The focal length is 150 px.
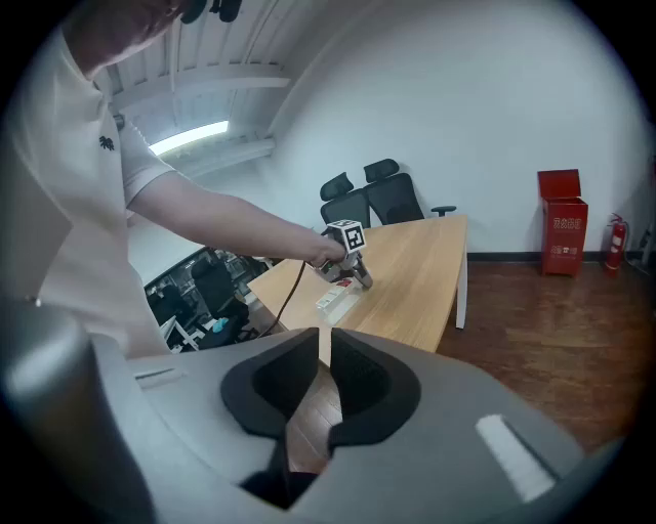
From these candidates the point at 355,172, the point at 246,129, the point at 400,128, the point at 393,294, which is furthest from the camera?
the point at 246,129

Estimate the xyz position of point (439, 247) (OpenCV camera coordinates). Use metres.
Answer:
(0.301, -0.037, 0.369)

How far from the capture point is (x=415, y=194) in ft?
3.557

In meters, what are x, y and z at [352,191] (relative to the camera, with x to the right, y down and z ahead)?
(0.160, -0.468, 0.995)

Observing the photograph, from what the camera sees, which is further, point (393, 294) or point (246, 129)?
point (246, 129)

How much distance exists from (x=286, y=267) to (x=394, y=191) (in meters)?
0.931

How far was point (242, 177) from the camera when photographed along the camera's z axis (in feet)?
6.984

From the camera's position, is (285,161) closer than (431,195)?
No

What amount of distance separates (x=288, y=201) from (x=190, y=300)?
2.173 metres

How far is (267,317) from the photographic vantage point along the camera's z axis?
67.20 inches

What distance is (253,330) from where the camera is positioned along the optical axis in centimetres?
150.0

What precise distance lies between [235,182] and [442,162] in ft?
8.679

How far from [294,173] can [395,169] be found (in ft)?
4.613

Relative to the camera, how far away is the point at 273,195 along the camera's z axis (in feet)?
8.051

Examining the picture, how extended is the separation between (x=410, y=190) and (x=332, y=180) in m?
0.593

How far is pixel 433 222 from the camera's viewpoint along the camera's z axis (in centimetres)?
53.2

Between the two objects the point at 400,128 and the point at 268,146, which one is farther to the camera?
the point at 268,146

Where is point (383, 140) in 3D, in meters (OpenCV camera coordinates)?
(0.436, -0.947, 1.005)

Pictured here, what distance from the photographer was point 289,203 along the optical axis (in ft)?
7.707

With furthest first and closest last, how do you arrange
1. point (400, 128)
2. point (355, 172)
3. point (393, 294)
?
point (355, 172) > point (400, 128) > point (393, 294)

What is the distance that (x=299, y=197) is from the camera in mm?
2098

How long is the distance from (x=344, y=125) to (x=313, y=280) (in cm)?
141.3

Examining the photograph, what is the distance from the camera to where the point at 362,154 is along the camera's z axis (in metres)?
1.189
